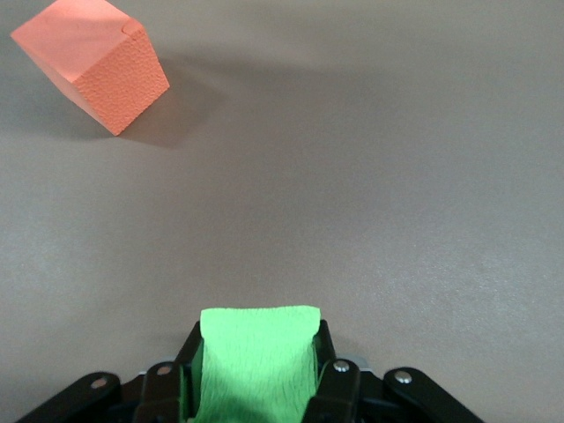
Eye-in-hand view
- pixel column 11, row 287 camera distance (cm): 22.1
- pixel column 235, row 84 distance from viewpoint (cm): 27.7
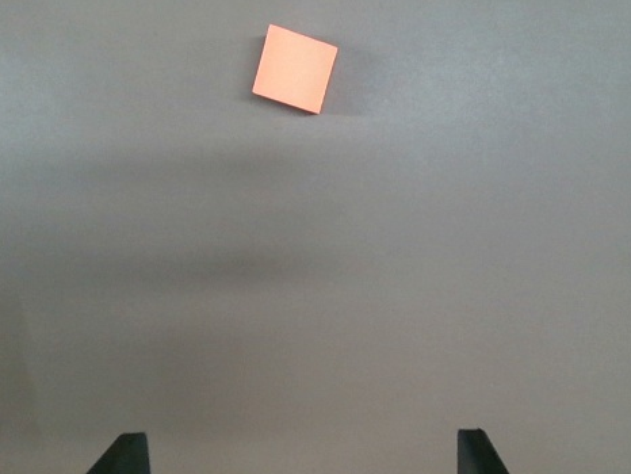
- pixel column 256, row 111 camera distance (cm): 53.0
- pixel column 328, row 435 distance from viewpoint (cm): 60.2
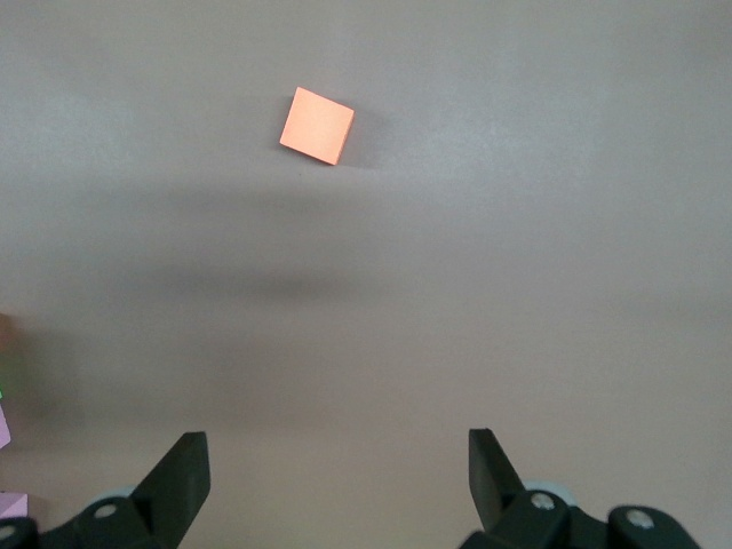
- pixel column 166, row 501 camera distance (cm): 11.9
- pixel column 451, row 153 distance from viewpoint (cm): 51.9
